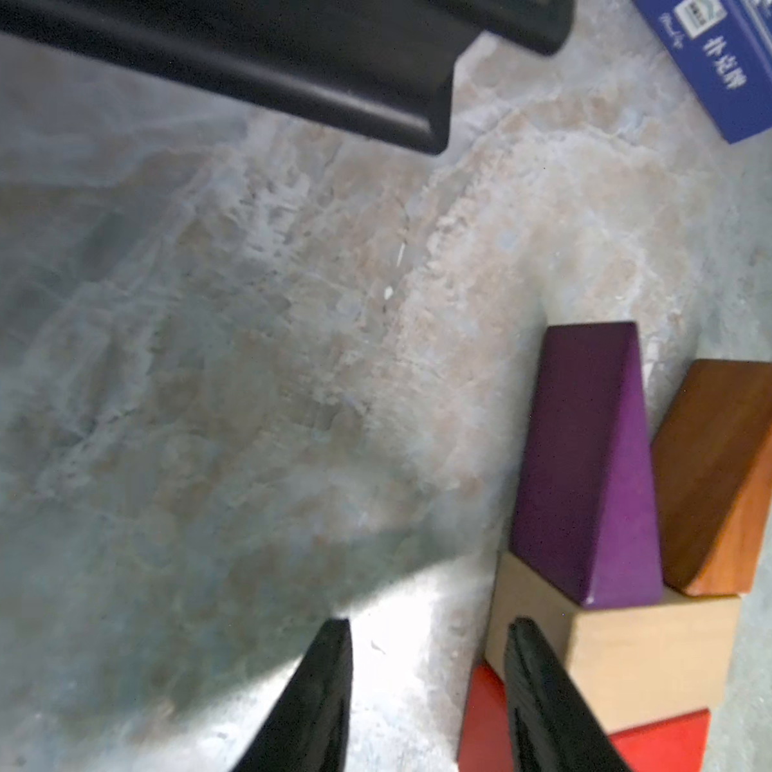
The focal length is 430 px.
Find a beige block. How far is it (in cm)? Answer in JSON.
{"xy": [652, 654], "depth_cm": 10.2}
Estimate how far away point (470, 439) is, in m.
0.110
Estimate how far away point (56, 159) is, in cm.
7.2
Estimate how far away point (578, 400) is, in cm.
10.1
